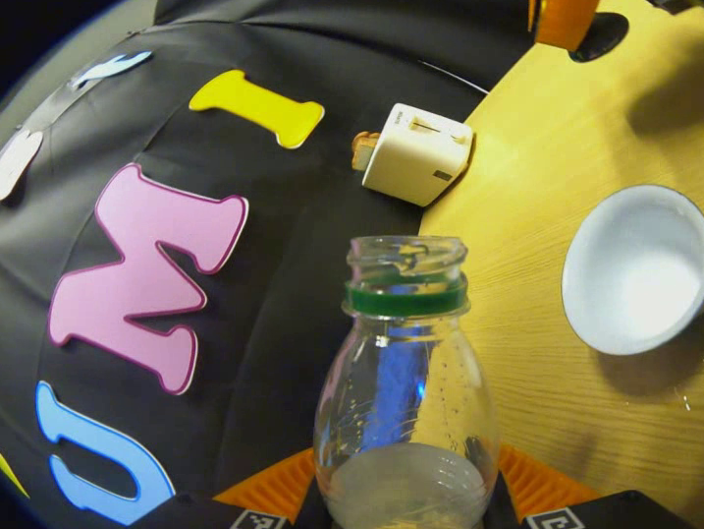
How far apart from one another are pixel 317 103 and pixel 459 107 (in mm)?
428

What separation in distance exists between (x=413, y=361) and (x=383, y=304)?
0.064 feet

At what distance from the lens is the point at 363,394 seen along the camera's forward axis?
81 millimetres

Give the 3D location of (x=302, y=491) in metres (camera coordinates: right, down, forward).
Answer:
(-0.021, 0.084, 0.079)

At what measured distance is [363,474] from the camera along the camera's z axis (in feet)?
0.238

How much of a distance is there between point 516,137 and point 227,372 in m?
0.566

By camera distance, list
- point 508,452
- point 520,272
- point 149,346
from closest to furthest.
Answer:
point 508,452, point 520,272, point 149,346

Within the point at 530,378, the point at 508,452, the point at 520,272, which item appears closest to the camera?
the point at 508,452

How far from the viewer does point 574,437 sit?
0.126 meters

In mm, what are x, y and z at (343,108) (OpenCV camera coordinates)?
(-37, -414, 658)

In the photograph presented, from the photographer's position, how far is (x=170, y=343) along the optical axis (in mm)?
408

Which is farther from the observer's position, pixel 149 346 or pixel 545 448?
pixel 149 346

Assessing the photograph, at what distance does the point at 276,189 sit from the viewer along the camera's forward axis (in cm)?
55.3

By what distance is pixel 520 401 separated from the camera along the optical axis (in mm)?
191

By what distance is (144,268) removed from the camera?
42.4 cm

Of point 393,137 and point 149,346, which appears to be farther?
point 393,137

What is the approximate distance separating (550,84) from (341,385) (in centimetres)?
45.1

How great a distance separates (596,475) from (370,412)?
14.8 centimetres

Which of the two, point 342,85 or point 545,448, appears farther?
point 342,85

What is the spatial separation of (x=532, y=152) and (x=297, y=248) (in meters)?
0.394

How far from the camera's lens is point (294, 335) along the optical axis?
48.4 centimetres

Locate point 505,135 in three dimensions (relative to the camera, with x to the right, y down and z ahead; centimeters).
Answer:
(21.7, -22.9, 39.7)

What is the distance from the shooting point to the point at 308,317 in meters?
0.503
